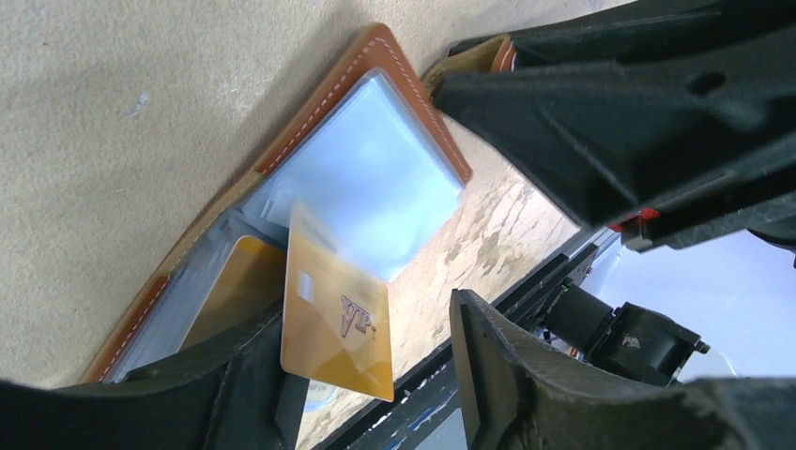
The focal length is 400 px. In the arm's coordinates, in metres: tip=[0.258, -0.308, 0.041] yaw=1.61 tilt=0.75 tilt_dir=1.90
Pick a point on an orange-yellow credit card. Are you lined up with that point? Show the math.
Orange-yellow credit card: pixel (335, 330)
Where the gripper would land if lowered vertically: (352, 268)
Error right in the image: about -0.023 m
Error up in the image: about 0.000 m
Image right, in the arm's axes = (cos(yaw), sin(yaw)) = (cos(1.61), sin(1.61)) = (-0.039, 0.999)
Image up, in the arm's axes = (-sin(yaw), cos(yaw)) = (-0.999, -0.039)
Move = error right * image right + error up * image up = -0.023 * (-0.039, 0.999) + 0.000 * (-0.999, -0.039) = (0.001, -0.023) m
Target = tip + move = (0.258, -0.308) + (0.001, -0.023) = (0.259, -0.331) m
Length of the move = sqrt(0.001^2 + (-0.023)^2) = 0.023 m
Lined up (within 0.02 m)? 0.023 >= 0.02, so no
